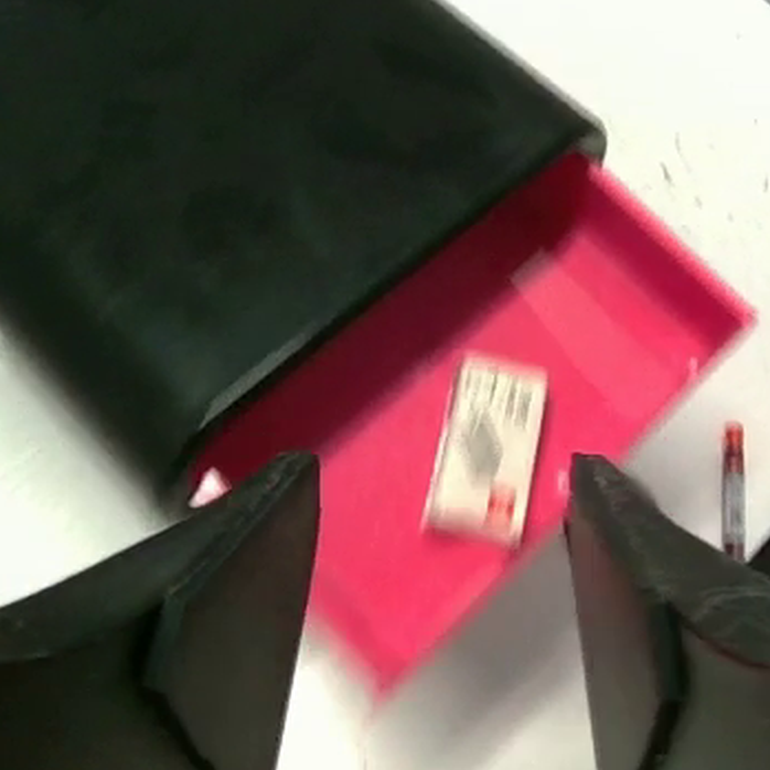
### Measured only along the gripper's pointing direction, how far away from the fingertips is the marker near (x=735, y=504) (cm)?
13.7

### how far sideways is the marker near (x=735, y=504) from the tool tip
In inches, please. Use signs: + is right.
5.2

